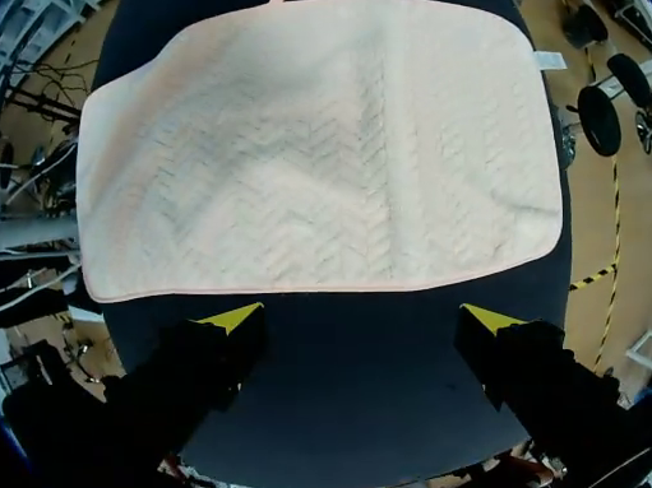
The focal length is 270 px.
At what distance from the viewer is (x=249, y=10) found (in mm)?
226

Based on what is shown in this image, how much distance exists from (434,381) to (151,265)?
371mm

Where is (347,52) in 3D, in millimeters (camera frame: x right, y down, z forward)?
(16, -201, 232)

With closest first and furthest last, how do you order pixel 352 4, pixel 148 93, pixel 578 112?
pixel 352 4, pixel 148 93, pixel 578 112

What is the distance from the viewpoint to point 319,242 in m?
0.264

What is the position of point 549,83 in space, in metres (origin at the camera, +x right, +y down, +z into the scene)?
(1.151, -0.832, 0.848)

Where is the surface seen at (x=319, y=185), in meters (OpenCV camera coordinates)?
(-0.007, -0.056, 0.255)

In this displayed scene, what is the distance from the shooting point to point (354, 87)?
0.238m

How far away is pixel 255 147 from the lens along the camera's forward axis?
0.254m

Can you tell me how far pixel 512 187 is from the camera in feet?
0.801

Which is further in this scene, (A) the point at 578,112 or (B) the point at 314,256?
(A) the point at 578,112

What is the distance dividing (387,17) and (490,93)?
15.2 centimetres

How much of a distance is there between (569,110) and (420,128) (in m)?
1.103

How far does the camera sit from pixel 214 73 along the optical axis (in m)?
0.244

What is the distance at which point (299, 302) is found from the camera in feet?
0.900

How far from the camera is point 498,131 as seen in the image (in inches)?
9.30

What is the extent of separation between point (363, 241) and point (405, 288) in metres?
0.066

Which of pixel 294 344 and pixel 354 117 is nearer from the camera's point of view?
pixel 354 117

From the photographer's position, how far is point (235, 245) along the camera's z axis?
270 mm

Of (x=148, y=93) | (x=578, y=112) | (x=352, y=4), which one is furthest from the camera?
(x=578, y=112)

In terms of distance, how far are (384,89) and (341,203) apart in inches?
4.95

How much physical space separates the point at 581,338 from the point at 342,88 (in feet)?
6.189

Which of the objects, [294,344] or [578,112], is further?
[578,112]
